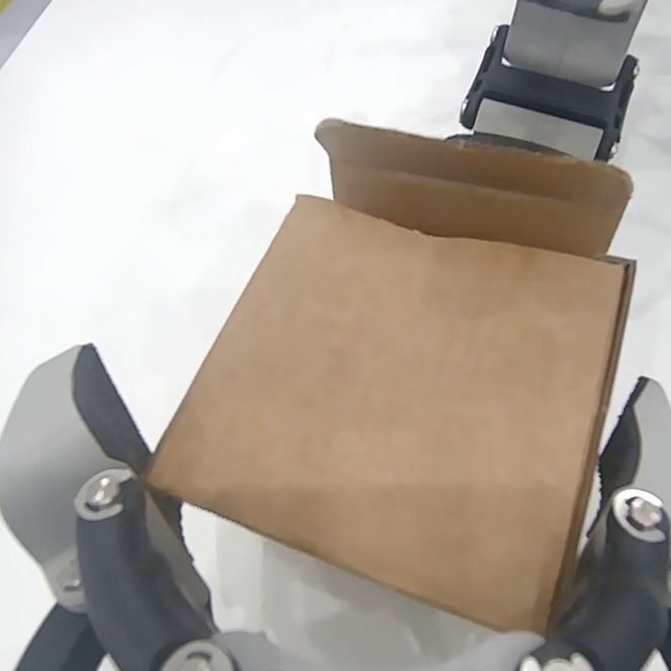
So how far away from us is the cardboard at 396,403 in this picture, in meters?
approx. 0.100 m
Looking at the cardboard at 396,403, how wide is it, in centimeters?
approx. 8.6 cm
